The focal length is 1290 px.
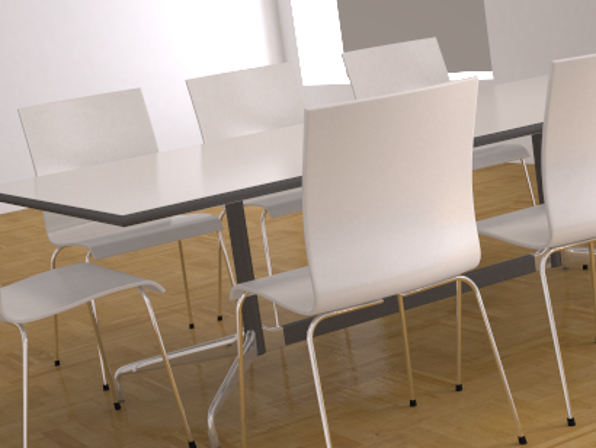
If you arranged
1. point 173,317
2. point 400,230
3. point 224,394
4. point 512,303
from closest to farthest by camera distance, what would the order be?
point 400,230 → point 224,394 → point 512,303 → point 173,317

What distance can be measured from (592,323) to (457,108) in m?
1.45

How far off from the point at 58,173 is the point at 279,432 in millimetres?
1188

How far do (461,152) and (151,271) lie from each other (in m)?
3.30

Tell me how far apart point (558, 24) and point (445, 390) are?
13.3ft

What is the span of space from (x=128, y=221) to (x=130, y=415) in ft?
3.51

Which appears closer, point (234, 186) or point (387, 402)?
point (234, 186)

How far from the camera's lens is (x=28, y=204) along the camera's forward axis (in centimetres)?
363

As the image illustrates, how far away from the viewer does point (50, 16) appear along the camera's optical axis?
29.8 feet

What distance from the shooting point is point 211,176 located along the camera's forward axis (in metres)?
3.51

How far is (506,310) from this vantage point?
14.7ft

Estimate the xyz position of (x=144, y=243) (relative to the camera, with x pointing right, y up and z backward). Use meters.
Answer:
(-0.51, -0.06, -4.26)

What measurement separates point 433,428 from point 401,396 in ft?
1.03

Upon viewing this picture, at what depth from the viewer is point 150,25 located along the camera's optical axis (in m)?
9.47

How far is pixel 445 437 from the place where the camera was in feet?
11.0

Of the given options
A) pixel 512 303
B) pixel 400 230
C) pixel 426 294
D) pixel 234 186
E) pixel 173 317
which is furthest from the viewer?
pixel 173 317

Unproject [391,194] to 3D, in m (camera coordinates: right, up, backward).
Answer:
(0.22, 0.07, -2.95)

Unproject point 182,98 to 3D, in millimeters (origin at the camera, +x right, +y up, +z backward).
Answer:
(-865, 942, -9643)

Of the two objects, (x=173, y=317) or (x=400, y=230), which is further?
(x=173, y=317)

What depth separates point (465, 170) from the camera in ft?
10.1

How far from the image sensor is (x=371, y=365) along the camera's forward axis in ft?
13.4

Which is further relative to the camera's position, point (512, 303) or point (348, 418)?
point (512, 303)

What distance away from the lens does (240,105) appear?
4.96 meters
